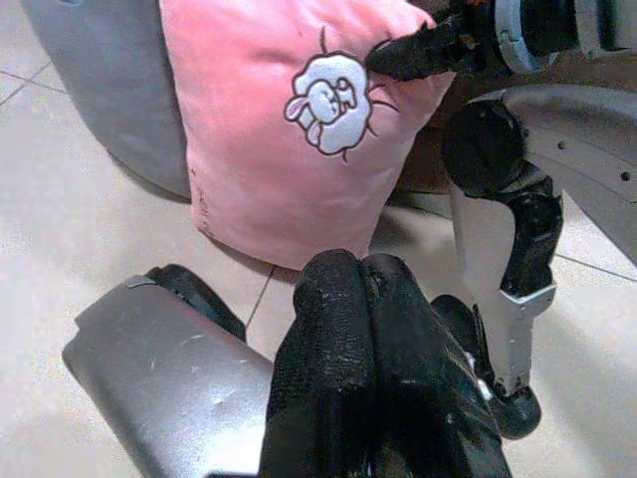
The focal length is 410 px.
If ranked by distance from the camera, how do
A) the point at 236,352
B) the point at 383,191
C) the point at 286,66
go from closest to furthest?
1. the point at 236,352
2. the point at 286,66
3. the point at 383,191

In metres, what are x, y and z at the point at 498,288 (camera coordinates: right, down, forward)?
(0.185, 0.054, 0.433)

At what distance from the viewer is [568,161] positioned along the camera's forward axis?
29.1 centimetres

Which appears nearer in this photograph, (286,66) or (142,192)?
(286,66)

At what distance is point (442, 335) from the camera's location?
0.06m

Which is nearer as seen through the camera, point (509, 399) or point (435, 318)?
point (435, 318)

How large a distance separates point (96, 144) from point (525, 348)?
0.72m

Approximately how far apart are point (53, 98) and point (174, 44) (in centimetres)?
51.6

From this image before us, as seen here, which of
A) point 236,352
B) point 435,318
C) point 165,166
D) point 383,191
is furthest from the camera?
point 165,166

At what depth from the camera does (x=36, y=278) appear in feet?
1.86

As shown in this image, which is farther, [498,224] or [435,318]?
[498,224]

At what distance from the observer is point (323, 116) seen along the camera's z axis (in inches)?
14.09

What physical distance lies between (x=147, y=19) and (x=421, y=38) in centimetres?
26.2

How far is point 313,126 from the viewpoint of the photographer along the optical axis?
1.198 ft

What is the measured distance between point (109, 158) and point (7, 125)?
7.72 inches

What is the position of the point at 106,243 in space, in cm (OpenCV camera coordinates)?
(-32.4, 0.8, 59.7)

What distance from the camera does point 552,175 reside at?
0.31m

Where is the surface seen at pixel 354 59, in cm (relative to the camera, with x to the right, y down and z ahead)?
(2.5, -14.5, 32.9)

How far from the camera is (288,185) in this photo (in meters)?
0.42

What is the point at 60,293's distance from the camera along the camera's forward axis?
559 mm

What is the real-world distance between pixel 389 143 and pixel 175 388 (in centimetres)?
29.0

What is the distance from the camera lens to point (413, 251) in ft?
2.07

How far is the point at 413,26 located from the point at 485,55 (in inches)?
3.09
